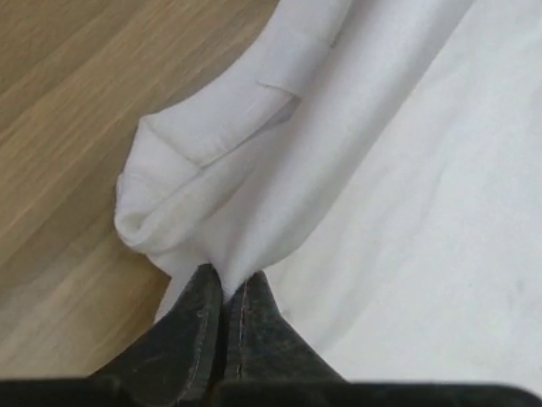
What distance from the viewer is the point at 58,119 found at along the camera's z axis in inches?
8.54

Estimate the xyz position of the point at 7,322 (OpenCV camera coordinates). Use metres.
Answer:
(-0.099, 0.045, 0.204)

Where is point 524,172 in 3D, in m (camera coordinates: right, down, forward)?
(0.104, -0.013, 0.231)

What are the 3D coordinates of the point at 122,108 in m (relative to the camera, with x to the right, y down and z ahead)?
(-0.060, -0.038, 0.224)

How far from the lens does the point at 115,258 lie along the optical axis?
0.217 metres

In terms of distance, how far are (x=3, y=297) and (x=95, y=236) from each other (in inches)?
1.60

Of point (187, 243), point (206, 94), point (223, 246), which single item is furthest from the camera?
point (206, 94)

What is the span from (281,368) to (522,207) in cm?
18.1

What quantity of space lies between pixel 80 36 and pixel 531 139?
0.622 feet

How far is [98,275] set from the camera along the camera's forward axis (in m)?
0.215

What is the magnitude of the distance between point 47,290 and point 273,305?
0.130 metres

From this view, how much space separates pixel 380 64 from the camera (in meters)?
0.139

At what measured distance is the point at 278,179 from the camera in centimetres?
12.7

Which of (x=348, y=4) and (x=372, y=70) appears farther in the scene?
(x=348, y=4)

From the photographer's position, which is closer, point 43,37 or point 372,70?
point 372,70

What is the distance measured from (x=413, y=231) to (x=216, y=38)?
0.115 metres

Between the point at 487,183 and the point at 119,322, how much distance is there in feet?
0.517

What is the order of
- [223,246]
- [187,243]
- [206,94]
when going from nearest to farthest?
1. [223,246]
2. [187,243]
3. [206,94]

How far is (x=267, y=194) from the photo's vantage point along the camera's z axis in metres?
0.126

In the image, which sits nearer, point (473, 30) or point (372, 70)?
point (372, 70)

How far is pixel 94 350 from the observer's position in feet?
0.692

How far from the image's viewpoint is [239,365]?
0.267 feet

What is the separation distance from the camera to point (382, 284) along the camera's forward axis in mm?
217
